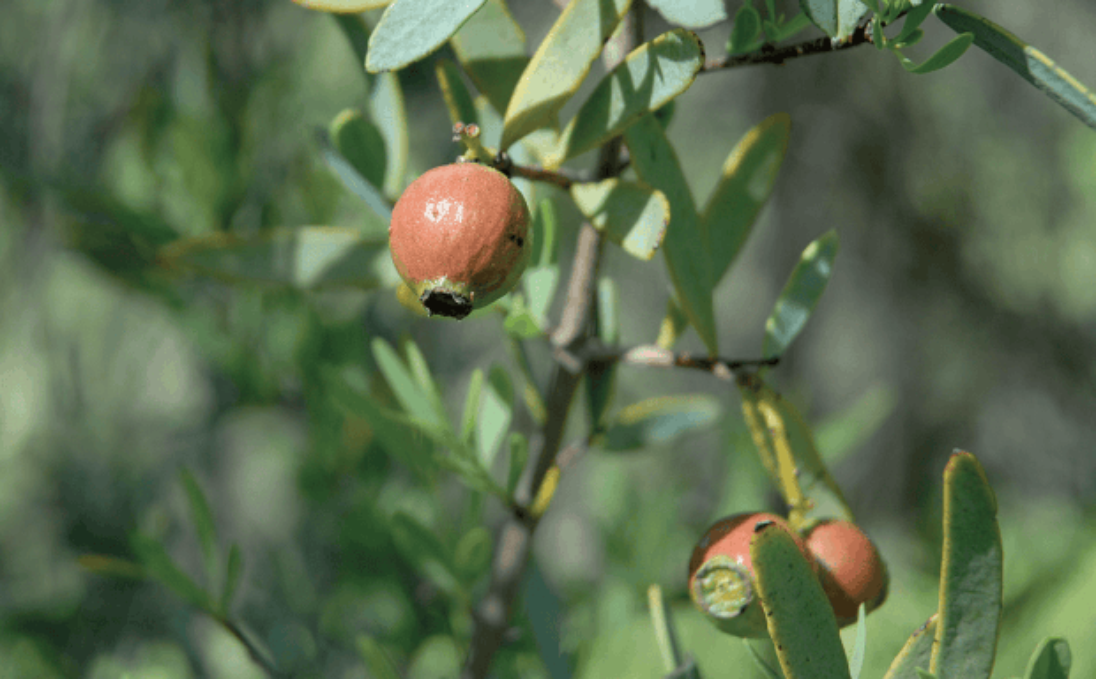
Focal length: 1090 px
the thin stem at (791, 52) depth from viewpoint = 6.1 inches.
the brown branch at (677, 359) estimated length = 1.2 inches.
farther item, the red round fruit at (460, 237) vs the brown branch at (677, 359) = The brown branch.
